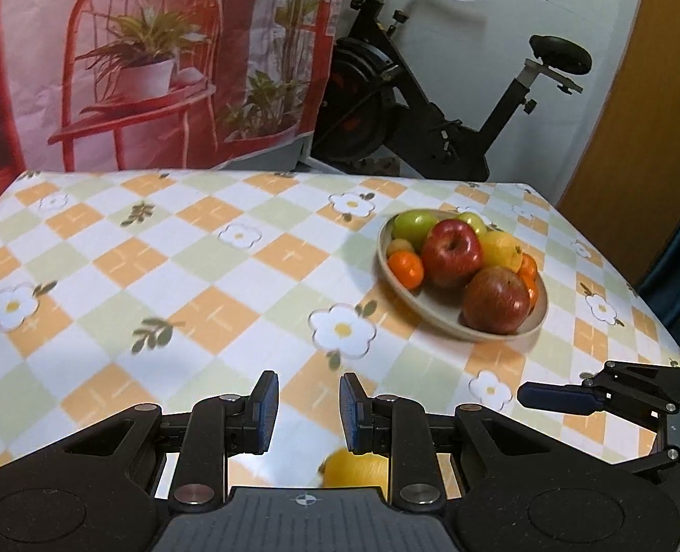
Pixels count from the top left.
The z-distance from the camera to the point at (108, 324) is 26.5 centimeters.
Measured from the camera, the checked flower-print table at (119, 272) is 30.7 centimeters away.
The Euclidean distance from the point at (153, 378) to the point at (417, 290) measures 24.9 centimeters.
